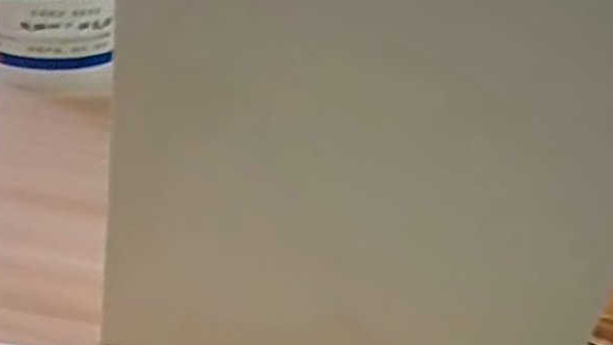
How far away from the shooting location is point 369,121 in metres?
0.609

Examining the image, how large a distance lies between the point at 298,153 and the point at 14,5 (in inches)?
24.64

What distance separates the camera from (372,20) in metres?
0.590

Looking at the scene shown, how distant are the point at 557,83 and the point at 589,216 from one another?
0.094 metres

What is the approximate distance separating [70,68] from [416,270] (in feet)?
2.260

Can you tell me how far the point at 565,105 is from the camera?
1.905 ft

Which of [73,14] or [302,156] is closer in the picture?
[302,156]

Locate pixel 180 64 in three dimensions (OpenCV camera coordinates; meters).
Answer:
(-0.090, -0.075, 0.579)

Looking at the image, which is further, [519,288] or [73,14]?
[73,14]

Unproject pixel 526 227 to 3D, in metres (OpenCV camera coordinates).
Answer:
(0.156, 0.041, 0.600)

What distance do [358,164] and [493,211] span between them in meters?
0.103

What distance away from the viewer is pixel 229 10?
57.5 centimetres

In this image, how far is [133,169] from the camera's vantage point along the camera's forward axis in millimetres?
603

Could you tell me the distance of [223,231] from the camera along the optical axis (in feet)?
2.064

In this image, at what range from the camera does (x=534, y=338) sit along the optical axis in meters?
0.622

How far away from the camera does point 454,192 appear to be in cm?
61.2

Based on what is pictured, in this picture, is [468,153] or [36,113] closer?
[468,153]

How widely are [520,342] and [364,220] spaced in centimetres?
14.9

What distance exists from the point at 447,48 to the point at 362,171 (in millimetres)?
105

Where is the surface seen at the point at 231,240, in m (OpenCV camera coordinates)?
(-0.059, 0.053, 0.631)

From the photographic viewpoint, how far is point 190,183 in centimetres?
61.5
